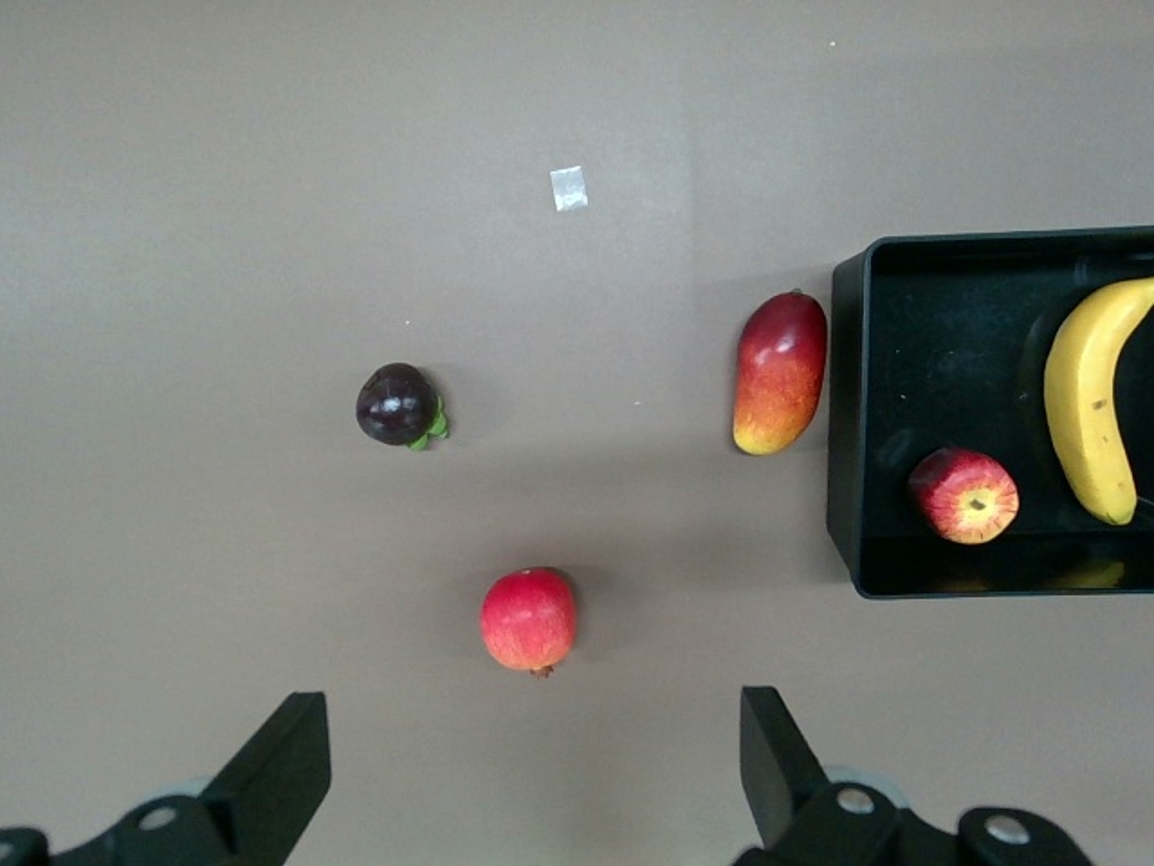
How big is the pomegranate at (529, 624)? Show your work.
Actual span ≈ 7.8 cm
Opposite edges: (529, 569), (529, 672)
Apparent span = 672 - 569 = 103 px
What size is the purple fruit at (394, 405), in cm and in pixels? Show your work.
Actual span ≈ 6.3 cm
Opposite edges: (356, 405), (442, 405)
Apparent span = 442 - 356 = 86 px
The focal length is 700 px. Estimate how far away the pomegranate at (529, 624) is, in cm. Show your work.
Distance = focal length × actual span / apparent span = 700 × 7.8 / 103 = 53.0 cm
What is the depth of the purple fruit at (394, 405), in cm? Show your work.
Distance = focal length × actual span / apparent span = 700 × 6.3 / 86 = 51.3 cm
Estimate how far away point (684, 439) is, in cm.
55.8
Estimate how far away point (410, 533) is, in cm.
58.6
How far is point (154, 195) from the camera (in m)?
0.543
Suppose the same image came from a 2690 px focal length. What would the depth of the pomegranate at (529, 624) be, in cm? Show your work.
Distance = focal length × actual span / apparent span = 2690 × 7.8 / 103 = 203.7 cm
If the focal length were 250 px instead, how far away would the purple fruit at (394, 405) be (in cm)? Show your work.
Distance = focal length × actual span / apparent span = 250 × 6.3 / 86 = 18.3 cm
